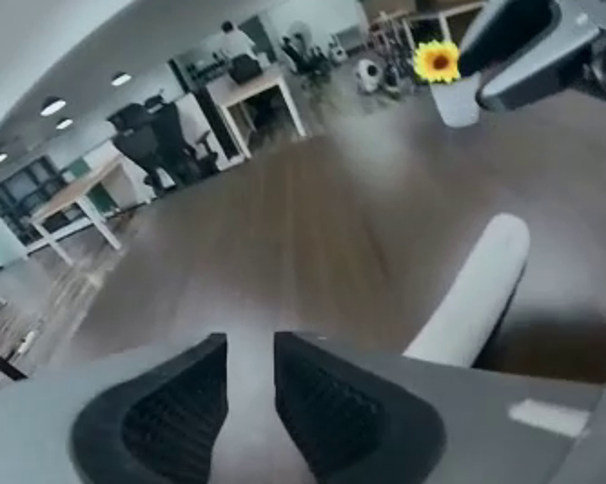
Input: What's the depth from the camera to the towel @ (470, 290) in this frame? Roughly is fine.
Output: Its depth is about 28 cm.
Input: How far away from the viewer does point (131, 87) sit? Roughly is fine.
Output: Roughly 403 cm.
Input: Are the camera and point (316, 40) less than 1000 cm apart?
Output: Yes
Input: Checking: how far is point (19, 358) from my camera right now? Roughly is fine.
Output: Estimated at 154 cm.
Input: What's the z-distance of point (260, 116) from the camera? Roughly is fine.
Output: 410 cm or so.
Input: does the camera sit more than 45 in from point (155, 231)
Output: No
